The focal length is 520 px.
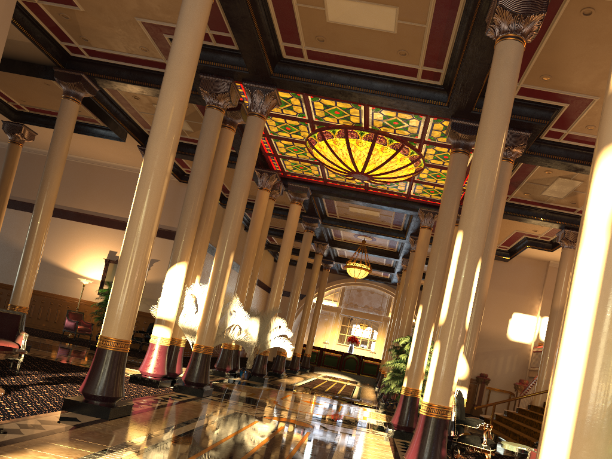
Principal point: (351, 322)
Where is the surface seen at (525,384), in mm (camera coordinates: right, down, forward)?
(5482, 1914, 15912)

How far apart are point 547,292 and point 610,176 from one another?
1901cm

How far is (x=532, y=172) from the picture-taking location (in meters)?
11.9

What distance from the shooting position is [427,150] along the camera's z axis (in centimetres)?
1186

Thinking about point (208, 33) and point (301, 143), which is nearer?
point (208, 33)

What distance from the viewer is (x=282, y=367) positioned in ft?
60.8

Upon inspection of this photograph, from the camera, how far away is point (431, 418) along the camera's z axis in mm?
5922

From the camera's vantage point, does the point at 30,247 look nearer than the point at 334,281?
Yes

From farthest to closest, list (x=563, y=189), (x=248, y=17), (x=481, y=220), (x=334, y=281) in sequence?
(x=334, y=281) > (x=563, y=189) > (x=248, y=17) > (x=481, y=220)

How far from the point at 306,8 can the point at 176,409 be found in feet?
20.4

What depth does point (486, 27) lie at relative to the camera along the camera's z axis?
662 centimetres

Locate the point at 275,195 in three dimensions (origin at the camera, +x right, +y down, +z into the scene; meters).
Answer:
(-2.18, -3.80, 15.54)

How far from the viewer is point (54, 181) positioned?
1083 cm

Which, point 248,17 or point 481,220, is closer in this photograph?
point 481,220

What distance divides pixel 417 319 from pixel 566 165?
4.52 m

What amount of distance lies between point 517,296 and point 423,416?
15.3m

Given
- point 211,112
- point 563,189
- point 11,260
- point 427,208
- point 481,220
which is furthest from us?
point 11,260

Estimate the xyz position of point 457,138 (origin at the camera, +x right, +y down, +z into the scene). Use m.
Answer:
(2.00, -3.39, 9.63)

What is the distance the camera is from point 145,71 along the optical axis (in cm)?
1071

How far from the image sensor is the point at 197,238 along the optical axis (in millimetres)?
10537

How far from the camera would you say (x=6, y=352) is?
19.8 ft

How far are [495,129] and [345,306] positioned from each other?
83.5 feet

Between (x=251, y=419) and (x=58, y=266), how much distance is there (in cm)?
1406
